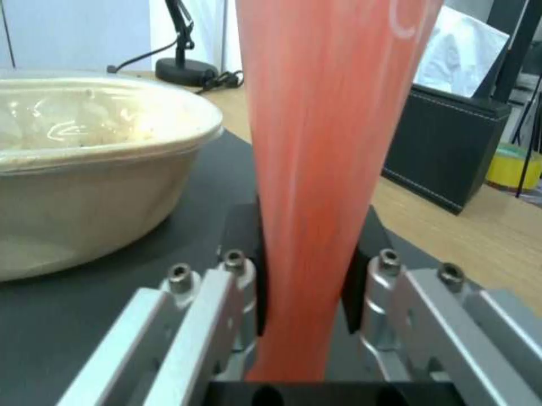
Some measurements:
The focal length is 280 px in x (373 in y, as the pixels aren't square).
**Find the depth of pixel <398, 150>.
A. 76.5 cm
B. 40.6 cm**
B

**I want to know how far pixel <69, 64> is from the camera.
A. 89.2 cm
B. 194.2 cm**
A

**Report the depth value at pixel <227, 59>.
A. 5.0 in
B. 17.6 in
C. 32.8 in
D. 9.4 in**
C

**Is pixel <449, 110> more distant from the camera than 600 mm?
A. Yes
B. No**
B

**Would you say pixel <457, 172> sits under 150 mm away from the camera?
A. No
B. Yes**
A

